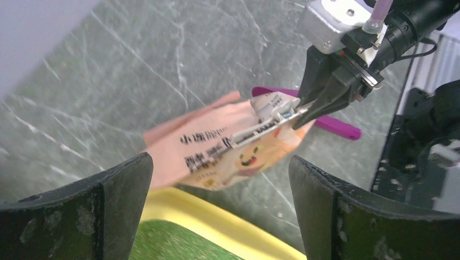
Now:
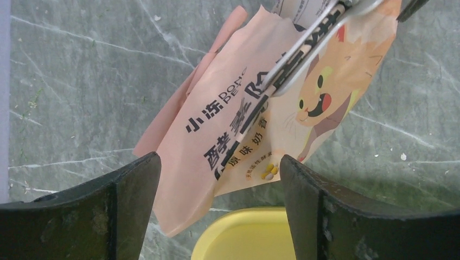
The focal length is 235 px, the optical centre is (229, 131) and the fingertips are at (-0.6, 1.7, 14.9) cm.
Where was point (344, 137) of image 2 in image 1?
[252, 187]
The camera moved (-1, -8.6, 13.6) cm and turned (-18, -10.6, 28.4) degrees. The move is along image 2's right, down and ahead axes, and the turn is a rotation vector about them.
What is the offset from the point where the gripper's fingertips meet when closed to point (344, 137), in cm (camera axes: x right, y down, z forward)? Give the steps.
Match in image 1: (252, 187)
Lens distortion: small
With the camera's turn undone = (252, 187) rotated by (18, 10.6, -28.4) degrees = (302, 87)
Parallax in y = 87 − 137 = -50 px
Pixels from centre = 87 − 131 = -44 px
Depth = (focal length × move down − pixels from centre × move ahead) ÷ parallax = (235 × (-8.6) − (-44) × 13.6) ÷ (-50) = (-2021 − (-598.4)) ÷ (-50) = -1422.6 ÷ (-50) = 28.5 cm
Right of the camera = (x − centre x) × depth ÷ focal length = (344 − 229) × 28.5 ÷ 235 = 13.9 cm
Down from the camera = (y − centre y) × depth ÷ focal length = (137 − 131) × 28.5 ÷ 235 = 0.7 cm
Offset = (right, down, depth) − fingertips = (13.9, 0.7, 28.5) − (-0.6, 1.7, 14.9) = (14.5, -1.0, 13.6) cm
Would closing now pinch that exact spot? no
